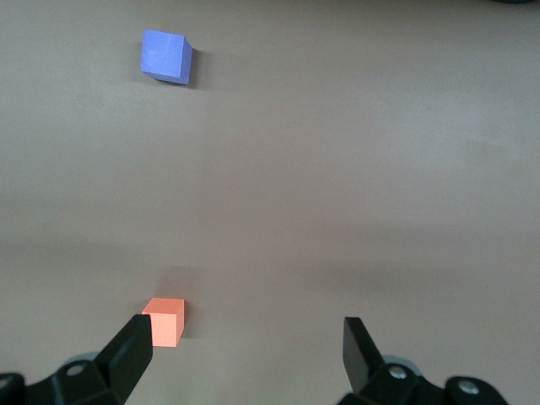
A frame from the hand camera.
camera depth of the spot at 417,258:
63 centimetres
camera depth of the spot at 68,17:
53 centimetres
camera depth of the spot at 126,234:
60 centimetres
camera depth of the spot at 319,209:
60 centimetres
camera depth of the spot at 256,359:
65 centimetres
camera depth of the spot at 487,113:
59 centimetres
line length the spot at 135,197 to the spot at 487,113:
65 centimetres
camera range to the spot at 135,197:
58 centimetres
